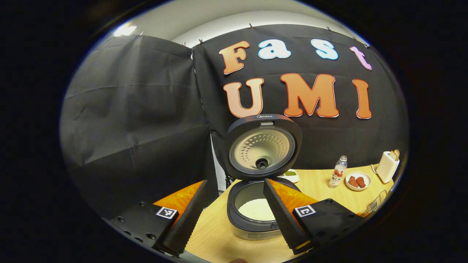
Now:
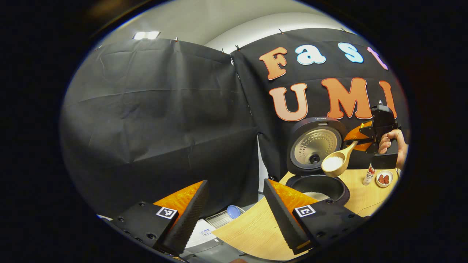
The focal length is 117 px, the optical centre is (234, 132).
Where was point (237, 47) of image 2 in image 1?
[200, 41]
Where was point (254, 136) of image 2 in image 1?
[207, 133]
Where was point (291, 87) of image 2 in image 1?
[247, 82]
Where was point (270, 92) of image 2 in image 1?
[225, 87]
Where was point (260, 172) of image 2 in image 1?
[216, 173]
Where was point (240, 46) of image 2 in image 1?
[204, 40]
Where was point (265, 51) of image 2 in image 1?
[227, 45]
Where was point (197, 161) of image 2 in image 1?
[143, 163]
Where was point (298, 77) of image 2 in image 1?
[256, 72]
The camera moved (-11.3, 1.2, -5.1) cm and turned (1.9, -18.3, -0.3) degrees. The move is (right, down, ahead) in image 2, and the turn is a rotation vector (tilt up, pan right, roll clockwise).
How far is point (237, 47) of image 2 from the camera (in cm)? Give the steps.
In image 1: (200, 41)
Lens distortion: too large to triangulate
Estimated depth ≈ 111.4 cm
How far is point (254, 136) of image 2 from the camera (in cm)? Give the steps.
In image 1: (207, 133)
Lens distortion: small
With the camera's turn undone = (207, 133) rotated by (-1.9, 18.3, 0.3) degrees = (245, 137)
Parallax in x = 245 - 254 = -9 px, too small to triangulate
Estimated depth ≈ 116.4 cm
